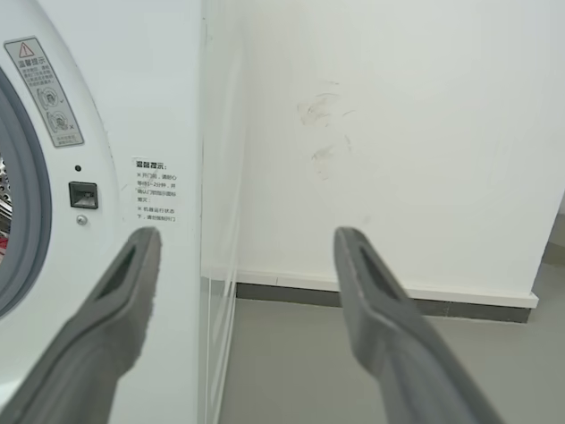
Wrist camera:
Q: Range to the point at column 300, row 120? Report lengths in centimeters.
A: 89.8 centimeters.
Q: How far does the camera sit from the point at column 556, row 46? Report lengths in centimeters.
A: 83.9 centimeters.
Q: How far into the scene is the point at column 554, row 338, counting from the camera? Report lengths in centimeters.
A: 101.1 centimeters.
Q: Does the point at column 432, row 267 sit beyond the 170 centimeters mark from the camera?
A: No.
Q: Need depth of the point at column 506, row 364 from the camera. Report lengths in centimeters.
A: 91.8 centimeters.
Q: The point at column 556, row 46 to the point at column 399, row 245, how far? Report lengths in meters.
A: 0.470 meters.
